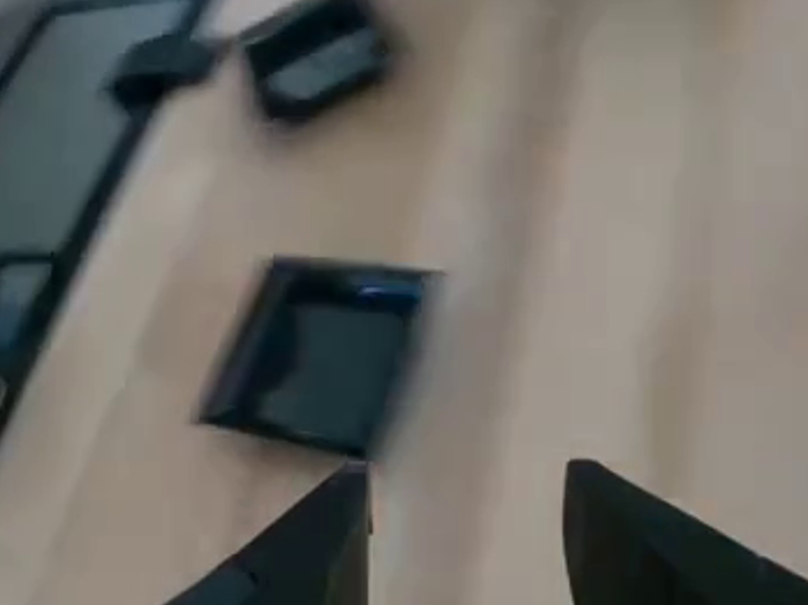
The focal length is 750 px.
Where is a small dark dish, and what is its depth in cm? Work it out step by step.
Pixel: (320, 47)
Endpoints: (254, 86), (381, 19)
Size in the image = √((381 - 254)² + (86 - 19)²) = 144 px
Real size ≈ 5.8 cm
Distance = focal length × real size / size in the image = 750 × 5.8 / 144 = 30.2 cm
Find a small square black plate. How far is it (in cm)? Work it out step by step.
Pixel: (309, 378)
Endpoints: (290, 441), (339, 262)
Size in the image = √((339 - 290)² + (441 - 262)²) = 186 px
Real size ≈ 6.1 cm
Distance = focal length × real size / size in the image = 750 × 6.1 / 186 = 24.6 cm
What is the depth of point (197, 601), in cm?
6.5
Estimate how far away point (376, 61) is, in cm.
29.8
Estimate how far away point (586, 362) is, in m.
0.213
